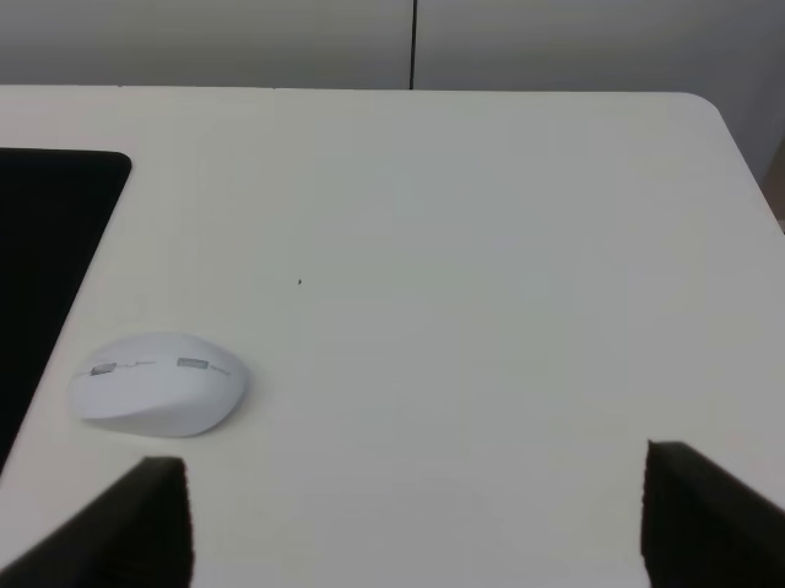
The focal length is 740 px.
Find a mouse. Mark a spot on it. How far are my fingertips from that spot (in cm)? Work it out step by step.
Where the fingertips would meet: pixel (418, 488), depth ≈ 12.0 cm
Mouse: pixel (161, 385), depth ≈ 38.4 cm
Ahead = object depth − fingertip depth = 38.4 − 12.0 = 26.4 cm
Right of the fingertips ≈ -12.3 cm
Down from the fingertips ≈ 1.4 cm
Total distance = √(ahead² + right² + down²) = √(26.4² + (-12.3)² + 1.4²) = 29.2 cm
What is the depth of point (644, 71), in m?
0.750
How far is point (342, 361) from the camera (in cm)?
45.1
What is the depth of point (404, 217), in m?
0.546
